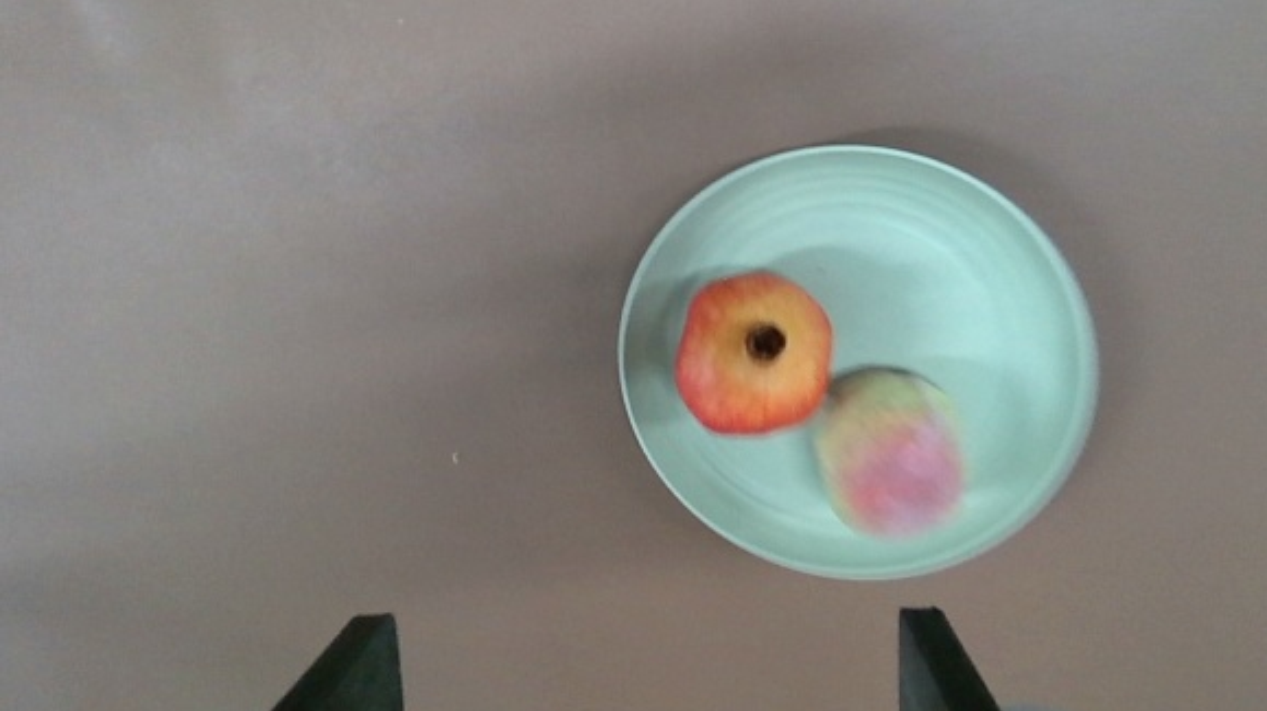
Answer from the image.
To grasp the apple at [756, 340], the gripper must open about 6.7 centimetres.
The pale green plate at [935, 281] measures 22.5 centimetres across.
